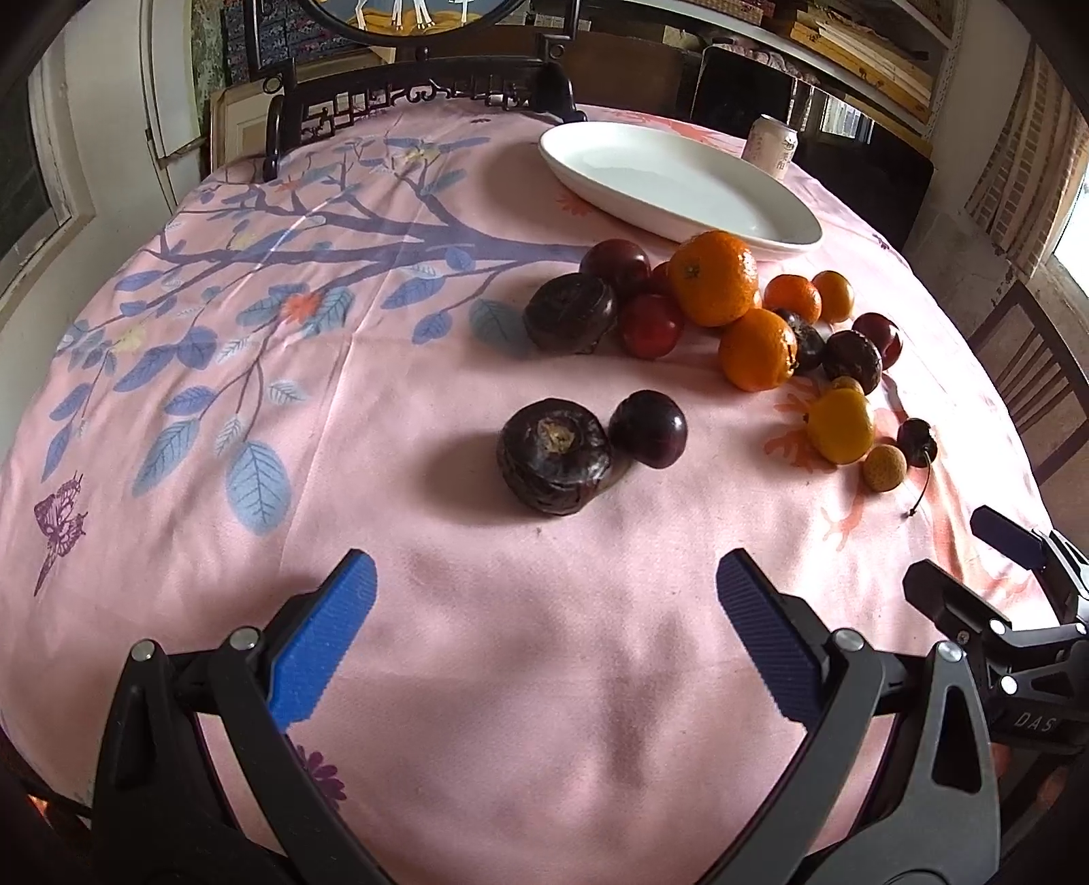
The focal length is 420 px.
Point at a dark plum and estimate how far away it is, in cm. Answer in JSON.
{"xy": [647, 428], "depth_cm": 14.2}
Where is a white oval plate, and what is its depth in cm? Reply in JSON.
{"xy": [680, 183], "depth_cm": 33.4}
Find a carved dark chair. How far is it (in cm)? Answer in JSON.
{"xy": [408, 102], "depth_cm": 37.6}
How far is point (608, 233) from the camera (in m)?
0.256
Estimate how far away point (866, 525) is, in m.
0.153
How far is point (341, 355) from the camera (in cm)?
17.5
